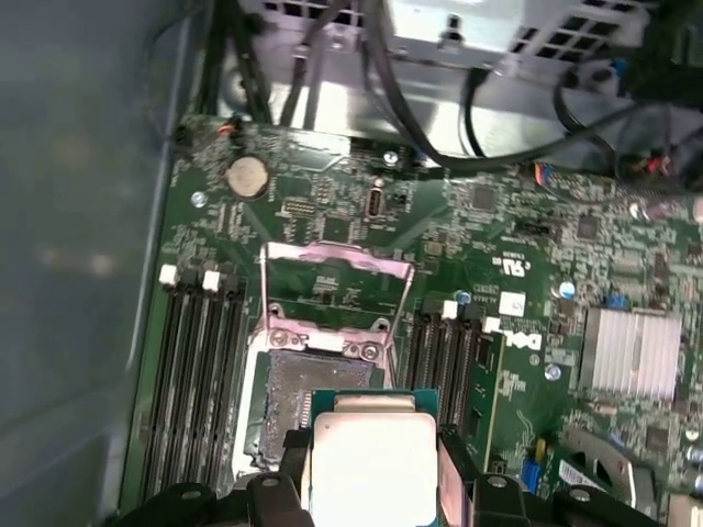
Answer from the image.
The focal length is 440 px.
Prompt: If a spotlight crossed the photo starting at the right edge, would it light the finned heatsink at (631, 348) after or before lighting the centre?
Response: before

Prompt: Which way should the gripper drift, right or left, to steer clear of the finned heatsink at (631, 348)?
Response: left

